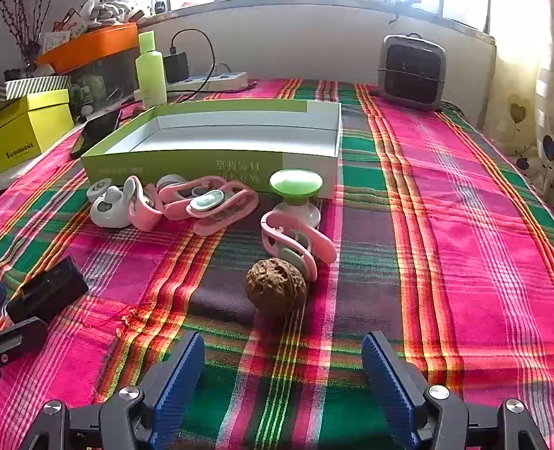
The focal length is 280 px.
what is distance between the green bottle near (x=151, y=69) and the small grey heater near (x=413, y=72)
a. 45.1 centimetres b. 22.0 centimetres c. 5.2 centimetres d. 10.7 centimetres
a
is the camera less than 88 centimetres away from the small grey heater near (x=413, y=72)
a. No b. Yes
b
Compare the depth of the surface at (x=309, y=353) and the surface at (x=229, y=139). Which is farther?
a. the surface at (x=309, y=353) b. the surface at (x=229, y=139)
b
